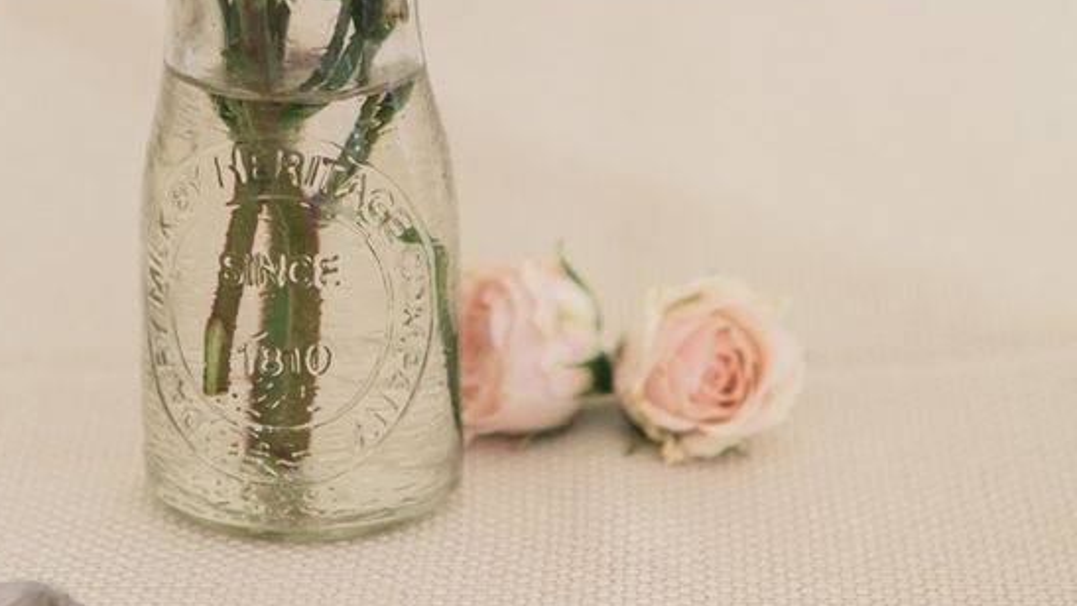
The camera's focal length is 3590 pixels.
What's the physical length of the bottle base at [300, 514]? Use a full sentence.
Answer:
Judging from the image, the bottle base at [300, 514] is about 5.1 cm long.
